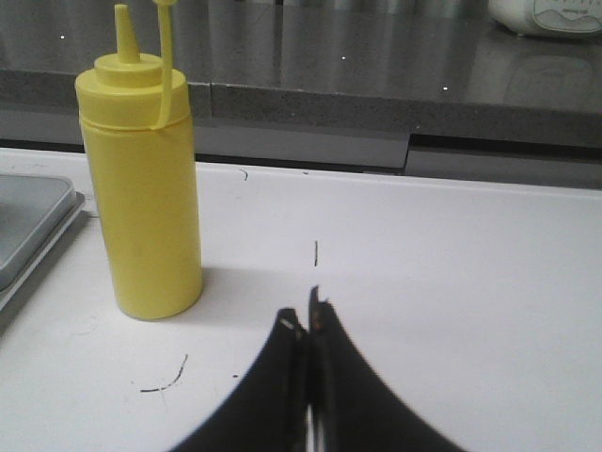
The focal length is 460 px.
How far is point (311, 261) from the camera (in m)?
0.40
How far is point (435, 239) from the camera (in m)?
0.44
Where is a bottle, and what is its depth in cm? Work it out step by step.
Pixel: (133, 98)
Edge pixels: (90, 167), (193, 154)
Size in pixels = sqrt((193 - 90)**2 + (167 - 154)**2) = 104 px
Real size ~ 5.9 cm
Distance = focal length * real size / size in pixels = 460 * 5.9 / 104 = 26.1 cm
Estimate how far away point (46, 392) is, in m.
0.28
